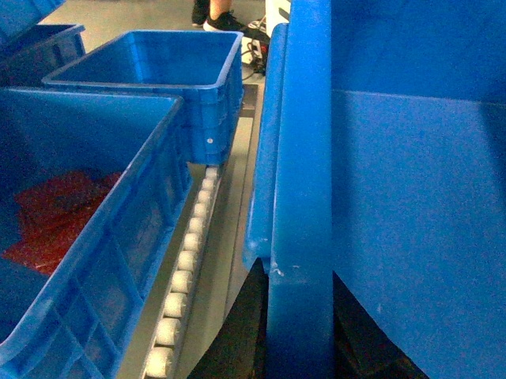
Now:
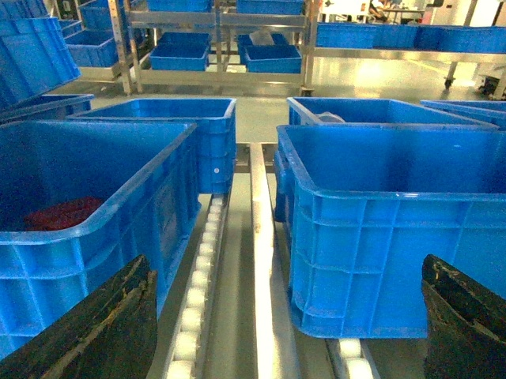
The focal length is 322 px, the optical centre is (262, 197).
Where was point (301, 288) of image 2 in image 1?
hidden
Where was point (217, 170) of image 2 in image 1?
[210, 141]
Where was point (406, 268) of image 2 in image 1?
hidden
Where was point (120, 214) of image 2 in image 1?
[64, 292]
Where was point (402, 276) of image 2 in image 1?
hidden
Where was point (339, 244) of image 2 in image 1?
hidden
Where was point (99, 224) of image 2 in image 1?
[24, 342]
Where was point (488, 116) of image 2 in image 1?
out of view
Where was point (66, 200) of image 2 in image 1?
[58, 169]
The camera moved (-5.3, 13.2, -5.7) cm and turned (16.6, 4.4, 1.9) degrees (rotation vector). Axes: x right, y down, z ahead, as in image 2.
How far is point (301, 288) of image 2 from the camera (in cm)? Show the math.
Same point in image 1: hidden, so can't triangulate
Depth ≈ 33.4 cm
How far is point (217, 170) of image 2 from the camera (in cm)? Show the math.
Same point in image 1: (210, 141)
Lens distortion: small
Without the rotation = (210, 141) rotated by (-16.6, -4.4, -1.9) degrees = (184, 237)
Parallax in y = 237 − 170 = 67 px
Pixels from centre = 237 − 197 = 40 px
Depth = (focal length × move down − pixels from centre × move ahead) / parallax = (322 × 13.2 − 40 × (-5.7)) / 67 = (4250.4 − (-228)) / 67 = 4478.4 / 67 = 66.8 cm
